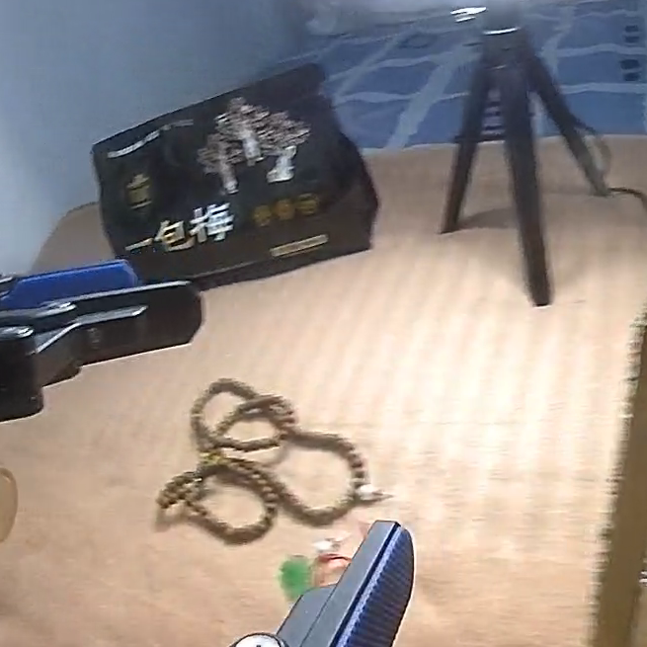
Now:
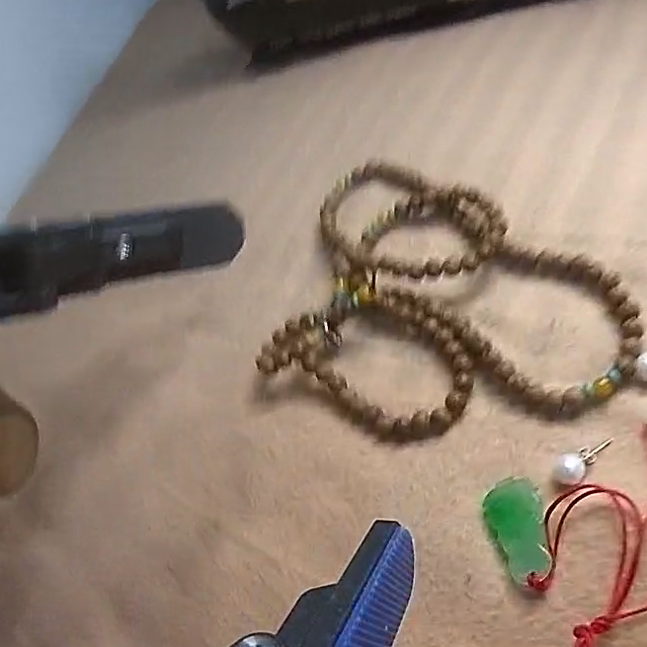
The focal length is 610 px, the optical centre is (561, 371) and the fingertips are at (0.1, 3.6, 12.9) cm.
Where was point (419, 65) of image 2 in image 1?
[254, 305]
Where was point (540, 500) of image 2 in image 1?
[309, 566]
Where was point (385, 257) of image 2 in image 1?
[230, 439]
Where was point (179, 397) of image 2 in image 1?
[106, 525]
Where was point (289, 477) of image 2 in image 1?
[178, 566]
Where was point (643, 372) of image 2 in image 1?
[364, 496]
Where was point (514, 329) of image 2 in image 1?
[299, 477]
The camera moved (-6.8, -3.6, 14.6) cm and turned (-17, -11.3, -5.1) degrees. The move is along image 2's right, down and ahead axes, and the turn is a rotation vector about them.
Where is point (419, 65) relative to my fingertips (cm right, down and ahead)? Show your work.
Match in image 1: (254, 305)
Lens distortion: too large to triangulate
Depth: about 28.9 cm
Right of the camera: about -7.6 cm
Down from the camera: about -16.3 cm
From the fingertips = (right, down, depth) - fingertips = (-7.6, -16.3, 28.9) - (0.1, 3.6, 12.9) = (-7.7, -19.9, 16.0) cm
Between the fingers? no
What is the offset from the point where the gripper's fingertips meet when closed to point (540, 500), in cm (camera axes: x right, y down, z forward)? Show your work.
Match in image 1: (309, 566)
Lens distortion: too large to triangulate
Depth: about 17.3 cm
Right of the camera = (x - centre x) * depth / focal length = (540 - 561) * 17.3 / 610 = -0.6 cm
Down from the camera = (y - centre y) * depth / focal length = (500 - 371) * 17.3 / 610 = 3.7 cm
From the fingertips = (right, down, depth) - fingertips = (-0.6, 3.7, 17.3) - (0.1, 3.6, 12.9) = (-0.7, 0.1, 4.4) cm
Between the fingers? no
